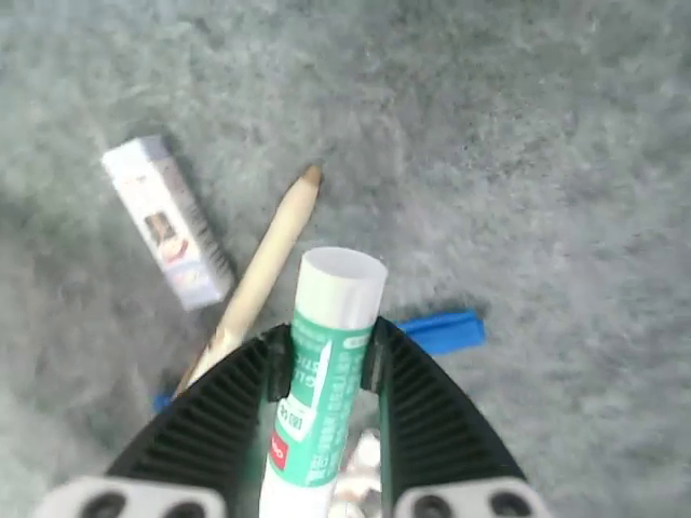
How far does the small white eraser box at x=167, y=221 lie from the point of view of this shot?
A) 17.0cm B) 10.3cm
A) 17.0cm
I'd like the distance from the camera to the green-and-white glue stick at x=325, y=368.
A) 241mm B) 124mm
B) 124mm
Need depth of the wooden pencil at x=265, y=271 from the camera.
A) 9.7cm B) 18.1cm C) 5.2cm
B) 18.1cm
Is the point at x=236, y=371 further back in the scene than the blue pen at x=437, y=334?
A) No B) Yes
A) No
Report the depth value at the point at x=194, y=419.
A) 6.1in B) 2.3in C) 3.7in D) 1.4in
C) 3.7in
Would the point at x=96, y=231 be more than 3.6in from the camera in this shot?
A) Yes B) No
A) Yes
